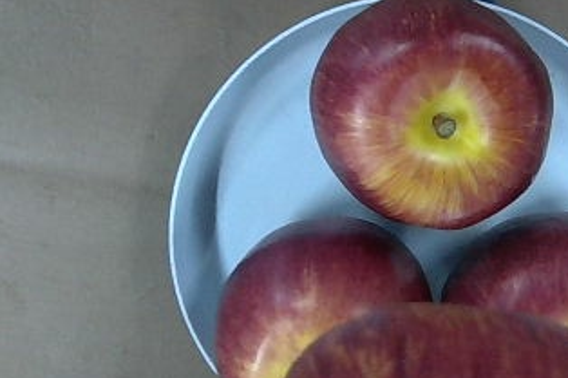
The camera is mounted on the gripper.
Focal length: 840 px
### gripper aperture needed for the apple seen at 431,98? I need it in centimetres. Return JSON.
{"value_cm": 7.5}

